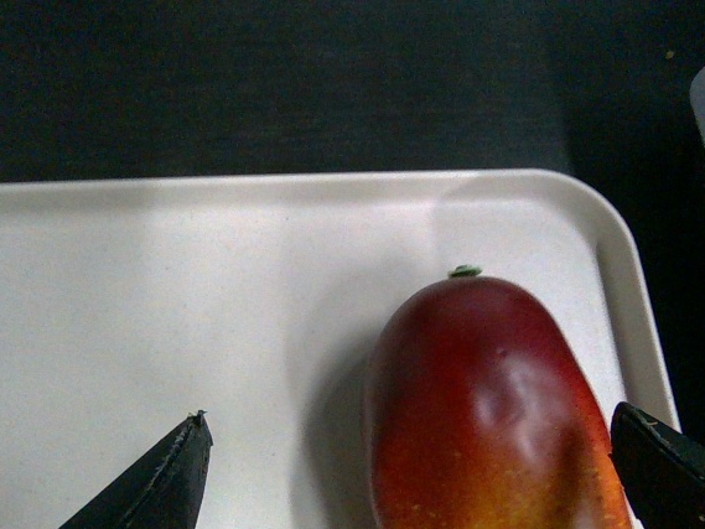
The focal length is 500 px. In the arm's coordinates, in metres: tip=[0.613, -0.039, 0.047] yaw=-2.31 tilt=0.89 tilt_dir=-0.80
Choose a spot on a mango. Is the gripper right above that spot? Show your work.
Mango: at (501, 446)
Where the gripper would land: (401, 426)
Offset right in the image ≈ 0.020 m
Offset up in the image ≈ -0.005 m
Image right, in the arm's axes = (cos(yaw), sin(yaw)) = (cos(-2.31), sin(-2.31)) = (-0.674, -0.739)
Image up, in the arm's axes = (-sin(yaw), cos(yaw)) = (0.739, -0.674)
Move = offset right * image right + offset up * image up = 0.020 * (-0.674, -0.739) + (-0.005) * (0.739, -0.674) = (-0.017, -0.011) m
Goal = tip + move = (0.613, -0.039) + (-0.017, -0.011) = (0.596, -0.050) m
Distance to move = sqrt((-0.017)^2 + (-0.011)^2) = 0.02025 m
Lined up (within 0.02 m)? 0.02025 >= 0.02, so no
